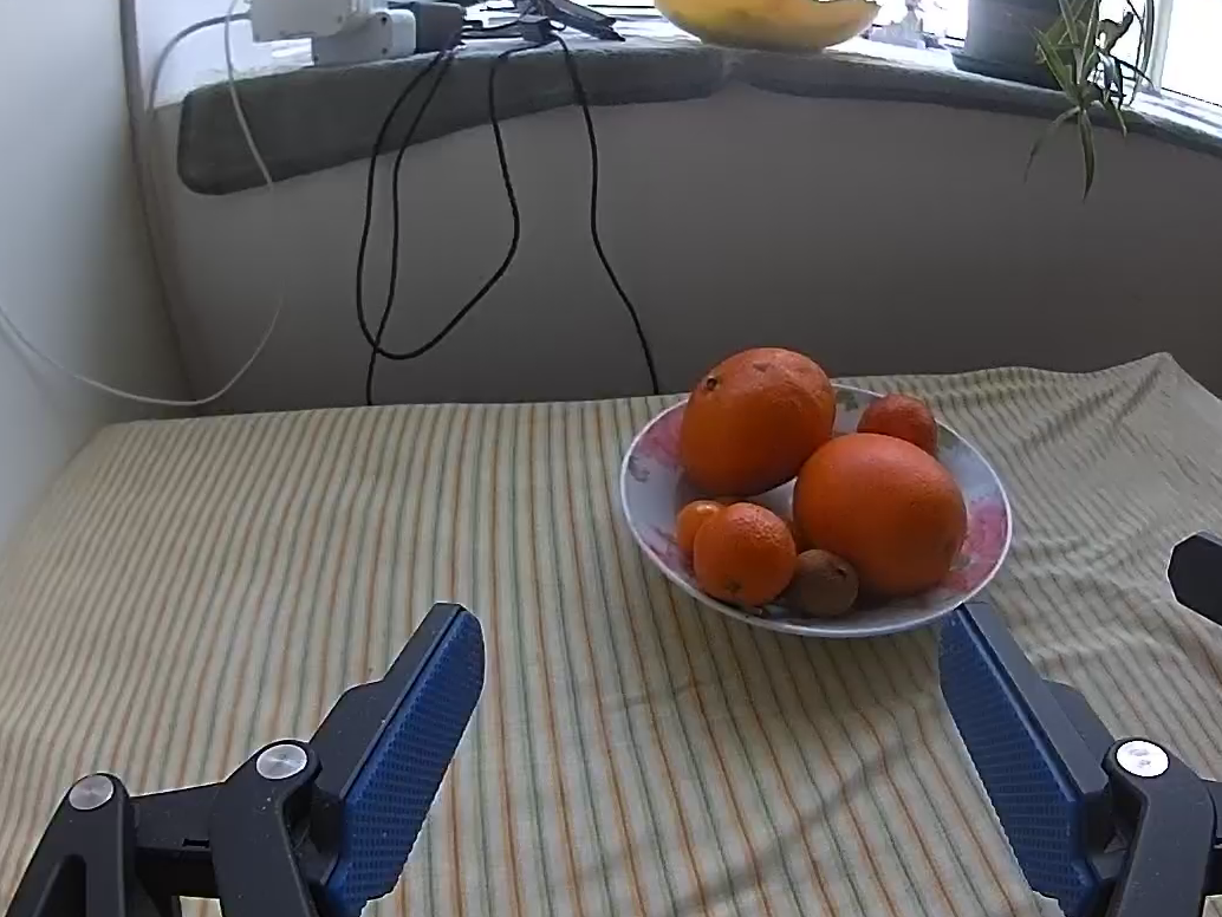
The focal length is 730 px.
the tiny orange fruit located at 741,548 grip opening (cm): 3.6
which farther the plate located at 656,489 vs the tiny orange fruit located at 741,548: plate
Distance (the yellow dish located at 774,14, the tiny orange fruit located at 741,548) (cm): 39.9
